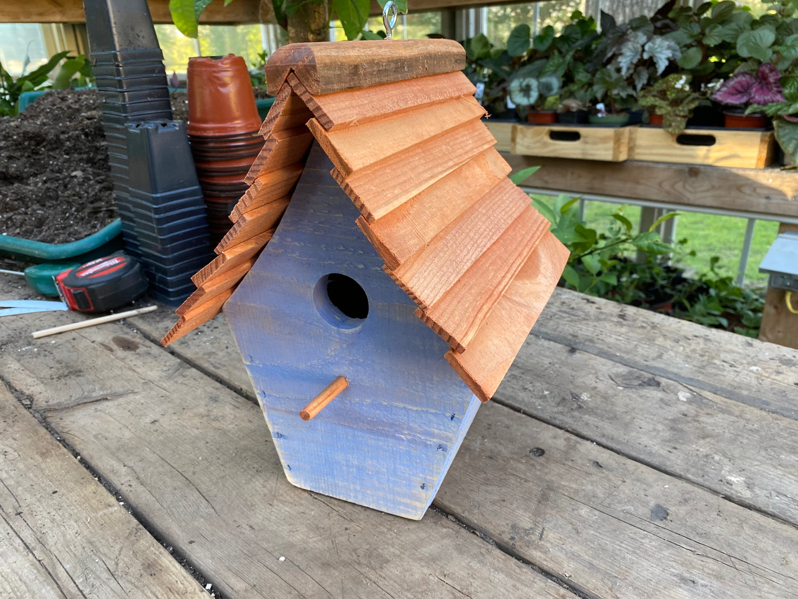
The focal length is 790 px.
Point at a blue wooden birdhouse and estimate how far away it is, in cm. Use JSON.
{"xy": [375, 267], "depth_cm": 46.2}
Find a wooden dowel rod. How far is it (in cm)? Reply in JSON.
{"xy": [94, 322], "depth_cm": 73.7}
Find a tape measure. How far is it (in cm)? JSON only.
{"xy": [101, 283], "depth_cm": 73.5}
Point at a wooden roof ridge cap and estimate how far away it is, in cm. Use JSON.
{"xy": [360, 63], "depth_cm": 42.5}
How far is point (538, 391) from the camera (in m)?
0.621
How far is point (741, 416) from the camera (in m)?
0.584
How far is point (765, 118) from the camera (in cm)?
92.3
